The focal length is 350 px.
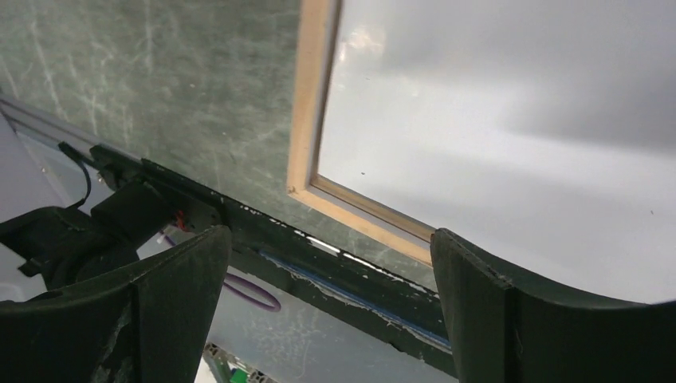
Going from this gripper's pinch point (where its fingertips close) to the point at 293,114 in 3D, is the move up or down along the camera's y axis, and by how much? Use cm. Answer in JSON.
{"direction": "up", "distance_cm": 6.7}

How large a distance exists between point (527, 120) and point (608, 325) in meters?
0.15

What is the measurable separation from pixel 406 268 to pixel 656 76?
20.5 cm

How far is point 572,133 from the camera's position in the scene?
171 mm

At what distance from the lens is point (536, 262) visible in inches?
8.96

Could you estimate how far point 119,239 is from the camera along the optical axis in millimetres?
337

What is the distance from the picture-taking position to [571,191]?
0.19 m

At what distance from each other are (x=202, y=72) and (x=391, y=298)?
0.26 metres

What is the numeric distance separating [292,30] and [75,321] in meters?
0.19

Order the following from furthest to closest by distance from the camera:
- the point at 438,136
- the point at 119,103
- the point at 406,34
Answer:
the point at 119,103 → the point at 438,136 → the point at 406,34

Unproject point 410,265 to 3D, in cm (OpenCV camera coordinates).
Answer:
(5.6, 6.3, 28.8)

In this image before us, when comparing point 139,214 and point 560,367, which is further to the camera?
point 139,214

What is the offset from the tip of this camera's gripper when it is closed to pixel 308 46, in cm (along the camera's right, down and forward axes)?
(-1.4, -9.7, 4.0)

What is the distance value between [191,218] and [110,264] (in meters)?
0.09

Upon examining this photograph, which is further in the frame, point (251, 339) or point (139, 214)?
point (251, 339)

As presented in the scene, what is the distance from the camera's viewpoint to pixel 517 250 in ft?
0.75

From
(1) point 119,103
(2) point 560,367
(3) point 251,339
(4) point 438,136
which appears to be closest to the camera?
(2) point 560,367

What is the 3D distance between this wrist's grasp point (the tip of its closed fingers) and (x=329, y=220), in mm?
153

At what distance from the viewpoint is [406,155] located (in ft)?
0.74

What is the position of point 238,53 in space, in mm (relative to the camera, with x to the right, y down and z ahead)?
(-72, -93, 236)

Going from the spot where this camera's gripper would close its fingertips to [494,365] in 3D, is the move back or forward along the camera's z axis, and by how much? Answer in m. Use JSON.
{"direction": "back", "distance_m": 0.062}

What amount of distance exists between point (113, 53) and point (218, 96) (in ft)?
0.38

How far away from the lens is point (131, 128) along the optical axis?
36.1cm

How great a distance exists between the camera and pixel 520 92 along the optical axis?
0.560ft

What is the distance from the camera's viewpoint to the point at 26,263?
10.84 inches

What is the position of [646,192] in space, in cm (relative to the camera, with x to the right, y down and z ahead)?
(15.2, 0.1, 17.2)

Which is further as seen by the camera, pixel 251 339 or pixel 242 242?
pixel 251 339
